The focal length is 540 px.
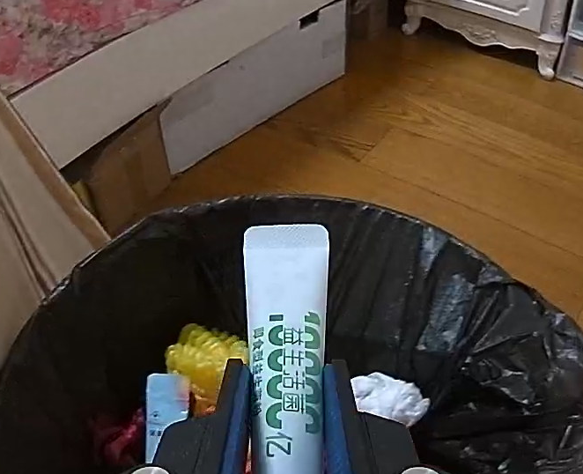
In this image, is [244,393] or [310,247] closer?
[244,393]

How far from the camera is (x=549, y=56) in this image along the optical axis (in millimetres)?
1517

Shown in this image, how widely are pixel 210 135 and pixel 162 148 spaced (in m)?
0.147

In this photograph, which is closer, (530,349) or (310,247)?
(310,247)

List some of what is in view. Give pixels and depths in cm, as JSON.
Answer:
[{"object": "black-lined trash bin", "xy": [462, 309], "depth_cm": 27.7}, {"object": "white sachet", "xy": [286, 380], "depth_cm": 11.8}]

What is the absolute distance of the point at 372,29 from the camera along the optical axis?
1665mm

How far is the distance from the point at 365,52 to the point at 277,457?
5.544 ft

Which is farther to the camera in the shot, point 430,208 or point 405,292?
point 430,208

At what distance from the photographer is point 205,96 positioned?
45.91 inches

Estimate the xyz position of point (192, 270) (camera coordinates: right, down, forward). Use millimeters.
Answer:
(-60, 20, 327)

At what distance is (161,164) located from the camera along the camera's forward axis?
45.33 inches

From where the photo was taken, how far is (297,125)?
1366mm

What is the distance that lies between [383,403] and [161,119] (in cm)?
96.3

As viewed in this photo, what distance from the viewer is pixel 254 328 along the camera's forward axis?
12.9 centimetres

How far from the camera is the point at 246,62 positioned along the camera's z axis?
3.966ft

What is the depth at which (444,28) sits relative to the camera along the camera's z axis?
1.769 meters

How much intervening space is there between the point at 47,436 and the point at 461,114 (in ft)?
4.526

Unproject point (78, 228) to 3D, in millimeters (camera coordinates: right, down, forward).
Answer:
(-191, -8, 464)
